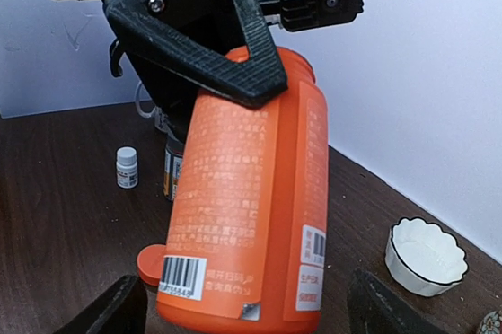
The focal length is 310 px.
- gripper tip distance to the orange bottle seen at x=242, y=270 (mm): 26
